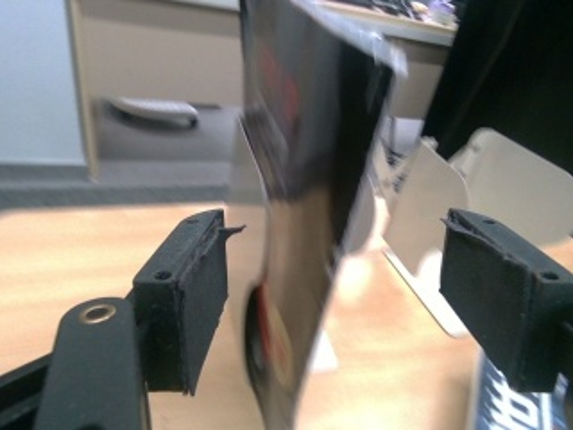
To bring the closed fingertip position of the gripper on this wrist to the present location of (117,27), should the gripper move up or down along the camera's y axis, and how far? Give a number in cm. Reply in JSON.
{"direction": "up", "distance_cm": 61.2}

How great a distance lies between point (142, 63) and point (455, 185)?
50.58 inches

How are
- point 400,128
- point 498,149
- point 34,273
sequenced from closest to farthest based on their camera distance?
point 34,273 < point 498,149 < point 400,128

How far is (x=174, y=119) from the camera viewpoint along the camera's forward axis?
1996 millimetres

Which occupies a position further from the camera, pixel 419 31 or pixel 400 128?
pixel 400 128

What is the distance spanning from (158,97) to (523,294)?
5.034 feet

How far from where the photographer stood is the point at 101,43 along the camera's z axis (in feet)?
4.183

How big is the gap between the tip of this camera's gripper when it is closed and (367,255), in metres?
0.382

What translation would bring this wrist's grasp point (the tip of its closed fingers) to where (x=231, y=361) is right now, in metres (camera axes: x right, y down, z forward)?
(-0.058, 0.116, 0.215)

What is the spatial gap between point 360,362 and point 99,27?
133.2 centimetres

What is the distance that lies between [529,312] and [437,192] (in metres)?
0.343

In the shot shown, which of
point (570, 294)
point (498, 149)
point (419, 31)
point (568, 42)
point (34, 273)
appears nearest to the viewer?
point (570, 294)

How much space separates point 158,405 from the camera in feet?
0.945

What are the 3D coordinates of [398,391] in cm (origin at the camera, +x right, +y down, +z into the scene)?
(9.8, 15.4, 33.5)

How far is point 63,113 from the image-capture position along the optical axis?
4.474ft

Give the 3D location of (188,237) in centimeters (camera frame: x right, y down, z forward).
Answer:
(-2.1, 0.5, 8.3)

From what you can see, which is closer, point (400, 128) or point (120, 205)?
point (120, 205)

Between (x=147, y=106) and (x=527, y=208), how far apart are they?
72.09 inches

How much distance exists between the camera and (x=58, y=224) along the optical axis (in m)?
0.420

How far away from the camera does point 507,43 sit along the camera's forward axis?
1347 millimetres

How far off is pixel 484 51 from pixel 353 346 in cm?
138.7

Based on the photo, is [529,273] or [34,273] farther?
[34,273]

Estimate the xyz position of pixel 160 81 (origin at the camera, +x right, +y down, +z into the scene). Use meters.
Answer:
(-0.455, -0.481, 1.407)

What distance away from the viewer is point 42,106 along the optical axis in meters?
1.331

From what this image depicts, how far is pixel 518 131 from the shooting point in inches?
60.22

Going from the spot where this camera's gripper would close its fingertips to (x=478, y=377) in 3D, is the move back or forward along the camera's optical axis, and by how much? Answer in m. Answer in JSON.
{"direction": "forward", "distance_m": 0.184}

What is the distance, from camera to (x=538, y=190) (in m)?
0.391
